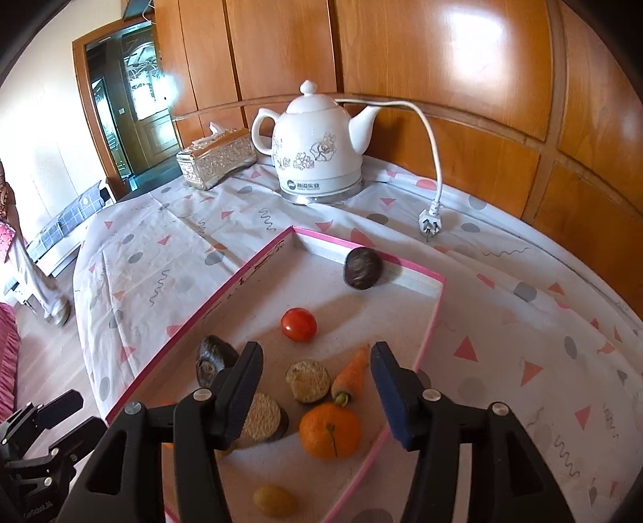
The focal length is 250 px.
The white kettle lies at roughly 31.6 centimeters from the camera.
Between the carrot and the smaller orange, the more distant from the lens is the carrot.
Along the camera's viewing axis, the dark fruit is 22.8 centimeters out.
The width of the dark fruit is 3.7 centimeters.
